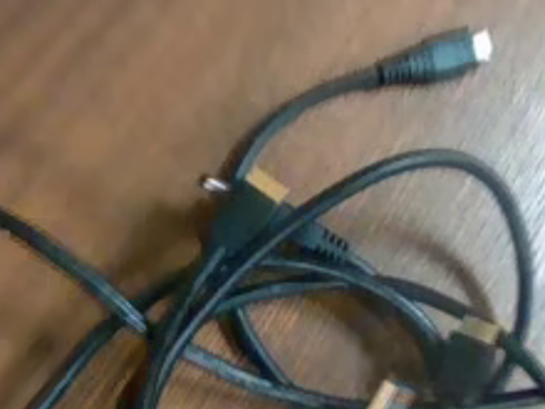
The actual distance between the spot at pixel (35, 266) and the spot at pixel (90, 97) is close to two inches.
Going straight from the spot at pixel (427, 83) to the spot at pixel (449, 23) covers one inch.
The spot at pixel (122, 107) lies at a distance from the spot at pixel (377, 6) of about four inches.
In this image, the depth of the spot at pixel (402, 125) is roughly twelve inches.
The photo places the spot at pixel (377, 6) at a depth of twelve inches.
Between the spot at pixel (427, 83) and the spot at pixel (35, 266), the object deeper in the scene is the spot at pixel (427, 83).
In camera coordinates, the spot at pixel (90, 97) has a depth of eleven inches.
